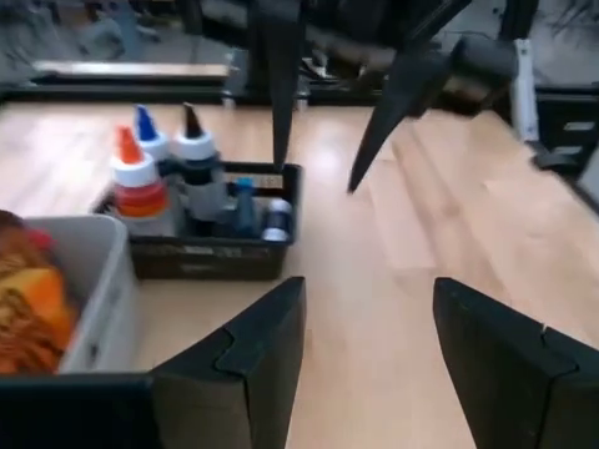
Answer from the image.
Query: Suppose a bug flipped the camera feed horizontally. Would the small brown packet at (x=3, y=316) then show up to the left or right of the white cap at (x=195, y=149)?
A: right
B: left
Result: A: right
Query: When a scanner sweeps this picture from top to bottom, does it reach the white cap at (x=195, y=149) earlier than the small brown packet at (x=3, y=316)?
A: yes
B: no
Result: A: yes
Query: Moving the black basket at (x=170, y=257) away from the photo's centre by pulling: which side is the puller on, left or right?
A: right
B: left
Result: B: left
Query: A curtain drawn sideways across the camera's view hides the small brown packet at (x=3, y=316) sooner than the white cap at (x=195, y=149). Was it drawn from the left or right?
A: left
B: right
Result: A: left
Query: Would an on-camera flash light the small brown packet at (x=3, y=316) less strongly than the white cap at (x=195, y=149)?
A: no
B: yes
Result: A: no
